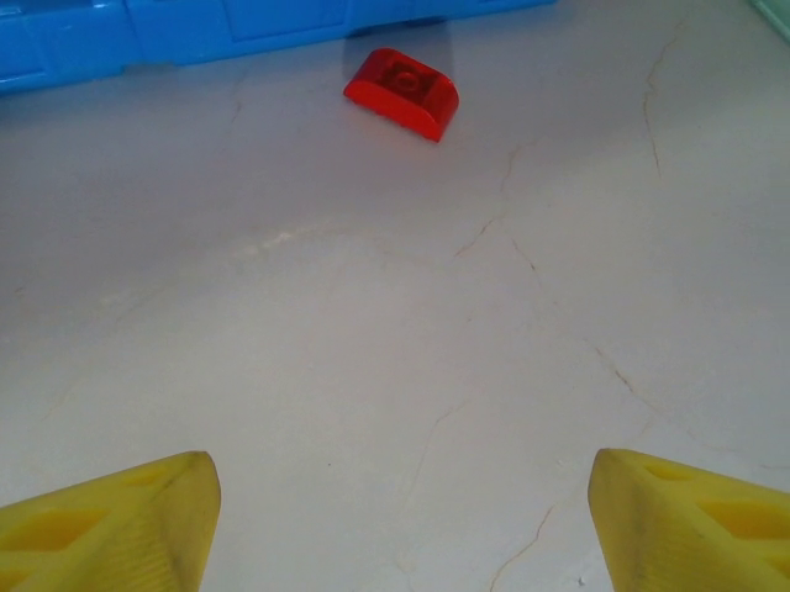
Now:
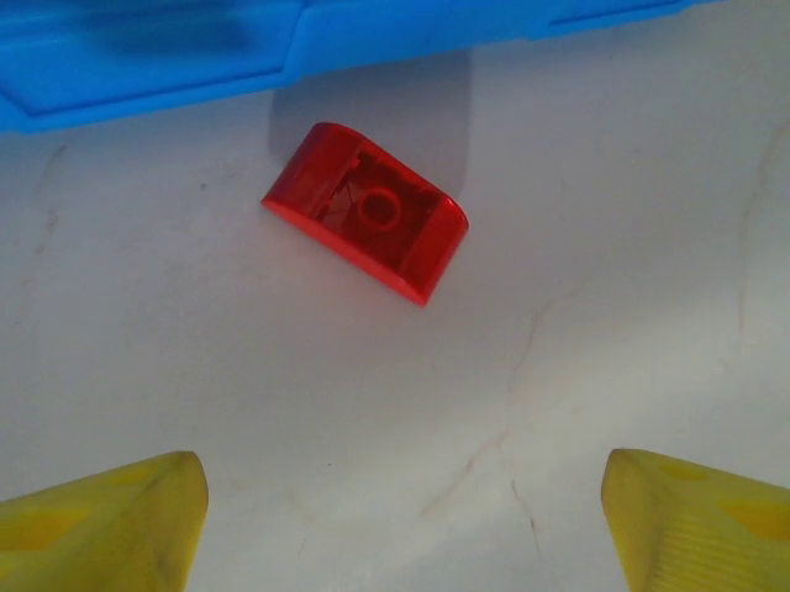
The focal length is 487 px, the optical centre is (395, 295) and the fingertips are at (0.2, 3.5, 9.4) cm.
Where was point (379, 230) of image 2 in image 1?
[408, 90]
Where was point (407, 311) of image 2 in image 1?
[429, 152]
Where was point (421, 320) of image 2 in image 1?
[439, 153]
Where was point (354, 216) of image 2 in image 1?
[393, 84]
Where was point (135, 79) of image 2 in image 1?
[282, 20]
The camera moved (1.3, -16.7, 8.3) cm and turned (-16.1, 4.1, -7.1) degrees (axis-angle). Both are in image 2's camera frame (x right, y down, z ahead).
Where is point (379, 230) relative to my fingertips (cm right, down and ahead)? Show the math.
In image 1: (408, 90)
Lens distortion: small
Corrected for the turn = (408, 90) rotated by (16.1, -4.1, 7.1) degrees = (412, -96)
Parallax in y = -96 - 230 = -326 px
Pixels from centre = -96 - 295 = -391 px
Depth = (focal length * move down - pixels from centre * move ahead) / parallax = (487 * (-16.7) - (-391) * 8.3) / (-326) = (-8132.9 - (-3245.3)) / (-326) = -4887.6 / (-326) = 15.0 cm
Right of the camera = (x - centre x) * depth / focal length = (379 - 395) * 15.0 / 487 = -0.5 cm
Down from the camera = (y - centre y) * depth / focal length = (230 - 295) * 15.0 / 487 = -2.0 cm
Offset = (right, down, depth) - fingertips = (-0.5, -2.0, 15.0) - (0.2, 3.5, 9.4) = (-0.7, -5.5, 5.6) cm
If I closed now, would that point be between the fingertips? no
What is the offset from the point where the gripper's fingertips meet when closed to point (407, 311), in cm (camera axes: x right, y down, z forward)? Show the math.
In image 1: (429, 152)
Lens distortion: small
Corrected for the turn = (429, 152) rotated by (16.1, -4.1, 7.1) degrees = (425, -9)
Parallax in y = -9 - 311 = -320 px
Pixels from centre = -9 - 295 = -304 px
Depth = (focal length * move down - pixels from centre * move ahead) / parallax = (487 * (-16.7) - (-304) * 8.3) / (-320) = (-8132.9 - (-2523.2)) / (-320) = -5609.7 / (-320) = 17.5 cm
Right of the camera = (x - centre x) * depth / focal length = (407 - 395) * 17.5 / 487 = 0.4 cm
Down from the camera = (y - centre y) * depth / focal length = (311 - 295) * 17.5 / 487 = 0.6 cm
Offset = (right, down, depth) - fingertips = (0.4, 0.6, 17.5) - (0.2, 3.5, 9.4) = (0.2, -2.9, 8.1) cm
If I closed now, would that point be between the fingertips? no
